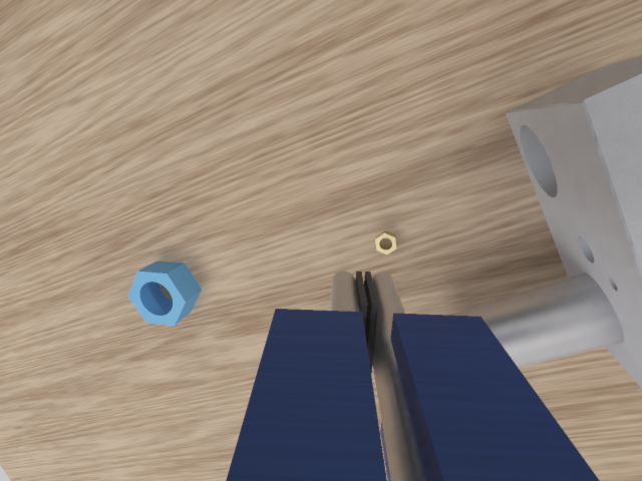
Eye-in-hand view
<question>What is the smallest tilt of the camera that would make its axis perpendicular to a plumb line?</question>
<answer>~68 degrees</answer>
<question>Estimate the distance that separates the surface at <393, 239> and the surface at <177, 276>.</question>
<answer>~12.0 centimeters</answer>
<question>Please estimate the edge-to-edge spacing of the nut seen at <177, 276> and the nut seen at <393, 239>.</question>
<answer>~10.7 centimeters</answer>
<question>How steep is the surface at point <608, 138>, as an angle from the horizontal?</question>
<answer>~0 degrees</answer>
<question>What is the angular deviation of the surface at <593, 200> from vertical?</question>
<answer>~0 degrees</answer>
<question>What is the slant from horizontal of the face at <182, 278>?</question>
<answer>~90 degrees</answer>
